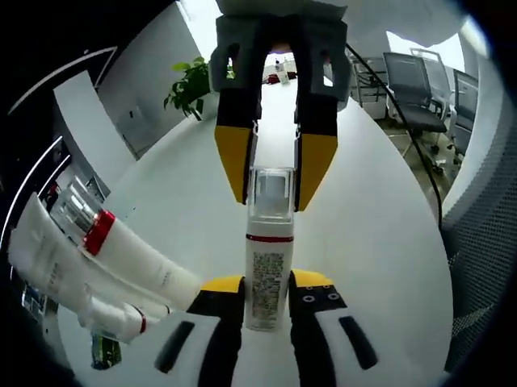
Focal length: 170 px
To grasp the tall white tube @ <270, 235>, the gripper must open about 26 millimeters.
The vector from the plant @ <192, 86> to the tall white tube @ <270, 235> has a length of 795 millimeters.
